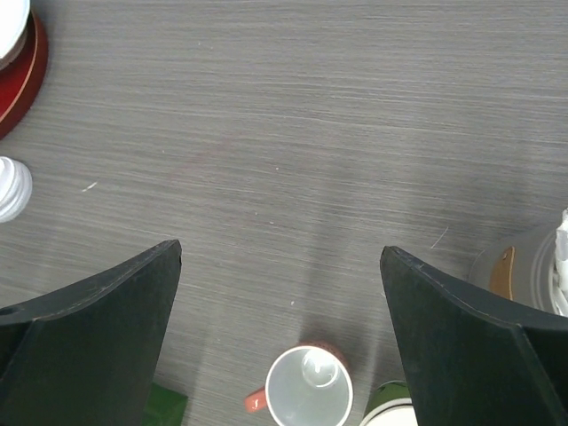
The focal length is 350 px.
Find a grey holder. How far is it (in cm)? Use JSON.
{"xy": [532, 266], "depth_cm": 21.4}
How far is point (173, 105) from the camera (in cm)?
45.7
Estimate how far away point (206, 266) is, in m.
0.400
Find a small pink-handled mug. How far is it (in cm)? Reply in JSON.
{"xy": [309, 386], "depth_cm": 28.5}
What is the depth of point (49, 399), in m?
0.070
